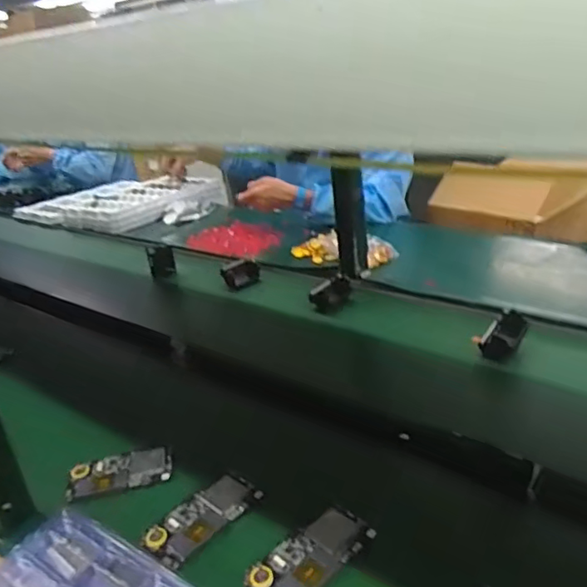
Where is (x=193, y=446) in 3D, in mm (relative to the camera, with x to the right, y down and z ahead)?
(-185, 283, 1067)

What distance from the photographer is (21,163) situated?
215.4cm

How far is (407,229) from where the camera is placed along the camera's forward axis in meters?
1.466

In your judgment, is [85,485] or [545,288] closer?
[85,485]

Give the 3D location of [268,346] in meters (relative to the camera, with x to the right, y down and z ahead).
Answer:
(-0.051, 0.107, 1.175)

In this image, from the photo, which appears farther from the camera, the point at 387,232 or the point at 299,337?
the point at 387,232

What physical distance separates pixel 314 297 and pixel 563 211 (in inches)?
26.97

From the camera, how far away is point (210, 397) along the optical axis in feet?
3.461

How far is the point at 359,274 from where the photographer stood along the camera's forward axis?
3.416 feet

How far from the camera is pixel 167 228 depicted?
5.015 ft

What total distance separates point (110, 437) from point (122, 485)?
0.222 metres

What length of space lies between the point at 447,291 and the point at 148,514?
1.979ft

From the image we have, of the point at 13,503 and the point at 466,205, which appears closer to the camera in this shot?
the point at 13,503

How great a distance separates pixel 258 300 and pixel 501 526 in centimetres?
68.4

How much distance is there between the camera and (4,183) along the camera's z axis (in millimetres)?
2208

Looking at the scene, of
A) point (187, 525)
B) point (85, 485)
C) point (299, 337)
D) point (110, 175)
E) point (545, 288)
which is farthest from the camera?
point (110, 175)

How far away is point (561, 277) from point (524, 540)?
22.24 inches

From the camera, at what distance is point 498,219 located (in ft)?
4.313

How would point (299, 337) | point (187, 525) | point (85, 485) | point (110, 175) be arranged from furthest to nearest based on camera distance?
point (110, 175) → point (299, 337) → point (85, 485) → point (187, 525)

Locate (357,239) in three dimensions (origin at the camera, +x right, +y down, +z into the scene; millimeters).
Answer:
(114, -96, 1036)

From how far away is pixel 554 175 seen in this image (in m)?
1.315

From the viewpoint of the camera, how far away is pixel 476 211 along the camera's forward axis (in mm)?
1382

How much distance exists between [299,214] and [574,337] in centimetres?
72.1
